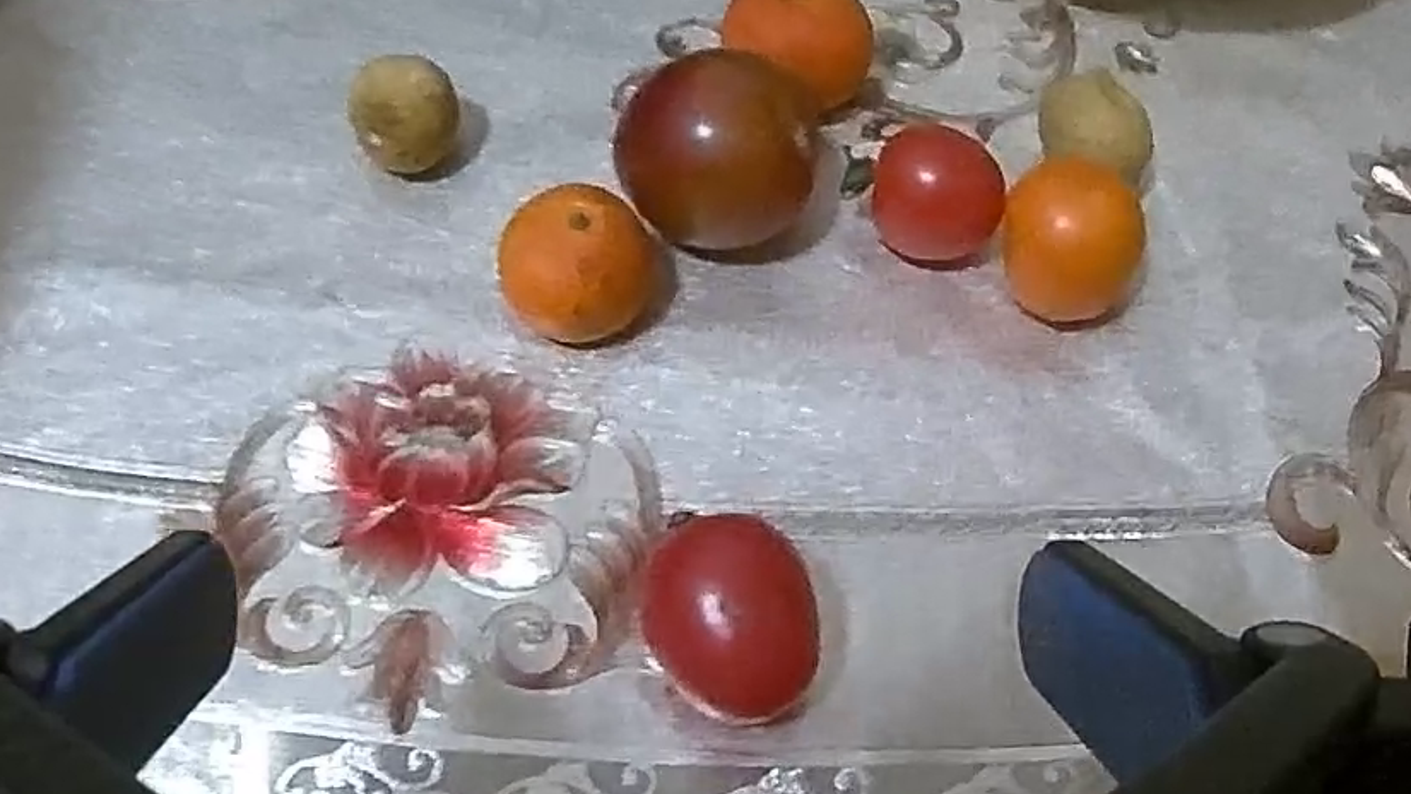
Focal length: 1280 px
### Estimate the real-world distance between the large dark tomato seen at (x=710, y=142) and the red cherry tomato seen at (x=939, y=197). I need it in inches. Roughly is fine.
2 in.

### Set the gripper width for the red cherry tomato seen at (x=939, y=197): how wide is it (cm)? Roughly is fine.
3 cm.

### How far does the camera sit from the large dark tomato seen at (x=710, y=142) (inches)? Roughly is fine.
10 in.

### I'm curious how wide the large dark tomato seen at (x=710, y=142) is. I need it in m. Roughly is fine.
0.04 m.

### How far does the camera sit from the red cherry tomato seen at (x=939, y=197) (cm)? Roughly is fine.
25 cm.

